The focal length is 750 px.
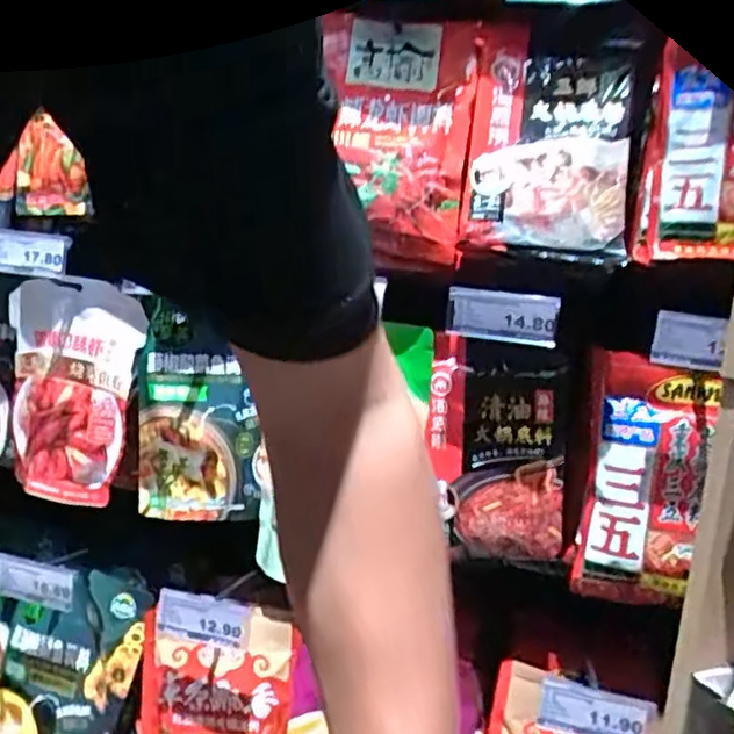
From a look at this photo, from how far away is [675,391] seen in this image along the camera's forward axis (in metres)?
0.717

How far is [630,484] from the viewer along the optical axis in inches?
28.50

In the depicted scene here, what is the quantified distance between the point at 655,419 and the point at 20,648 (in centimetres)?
74.9

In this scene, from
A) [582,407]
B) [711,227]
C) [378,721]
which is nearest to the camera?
[378,721]

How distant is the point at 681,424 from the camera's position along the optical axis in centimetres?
71.0

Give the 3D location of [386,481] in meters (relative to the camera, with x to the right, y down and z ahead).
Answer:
(0.008, 0.050, 0.329)

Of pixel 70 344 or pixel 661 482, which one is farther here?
pixel 70 344

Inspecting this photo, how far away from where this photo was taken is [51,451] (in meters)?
0.867

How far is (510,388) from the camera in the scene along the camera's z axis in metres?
0.741

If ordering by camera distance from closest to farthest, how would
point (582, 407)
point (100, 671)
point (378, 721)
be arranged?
1. point (378, 721)
2. point (582, 407)
3. point (100, 671)

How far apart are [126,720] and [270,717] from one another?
214 millimetres

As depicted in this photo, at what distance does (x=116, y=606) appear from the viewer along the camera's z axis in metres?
0.892

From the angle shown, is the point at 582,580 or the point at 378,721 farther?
the point at 582,580

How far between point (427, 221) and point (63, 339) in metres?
0.452

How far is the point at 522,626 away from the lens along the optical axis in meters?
0.807

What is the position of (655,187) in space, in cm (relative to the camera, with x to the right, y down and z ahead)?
(26.7, -16.6, 69.8)

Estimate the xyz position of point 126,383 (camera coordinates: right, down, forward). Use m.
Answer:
(-0.274, 0.019, 0.855)

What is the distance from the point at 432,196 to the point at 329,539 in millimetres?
458

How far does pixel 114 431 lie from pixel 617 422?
54.4 centimetres

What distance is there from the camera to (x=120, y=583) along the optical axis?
2.952 ft

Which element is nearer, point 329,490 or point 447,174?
point 329,490

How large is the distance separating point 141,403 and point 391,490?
589mm

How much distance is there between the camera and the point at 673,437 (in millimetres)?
716
